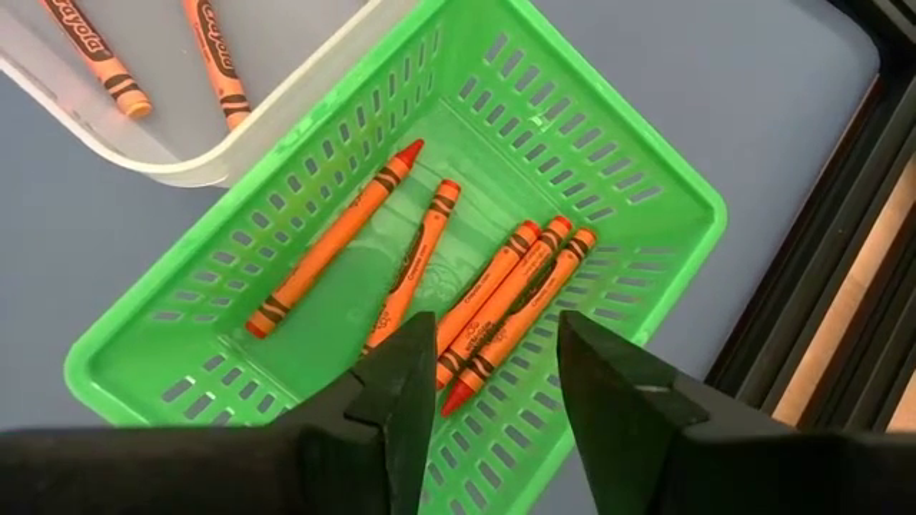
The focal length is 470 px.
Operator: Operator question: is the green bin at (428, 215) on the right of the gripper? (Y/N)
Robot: N.
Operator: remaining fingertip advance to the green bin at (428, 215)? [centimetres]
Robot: 7.5 centimetres forward.
